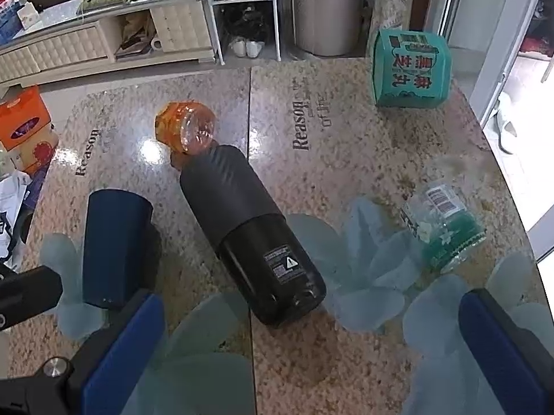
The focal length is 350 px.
the black tumbler how wide
Report lengths in mm. Format: JSON

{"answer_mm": 68}

Seen from the camera, which is farther off, the black tumbler or the teal box? Format: JSON

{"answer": "teal box"}

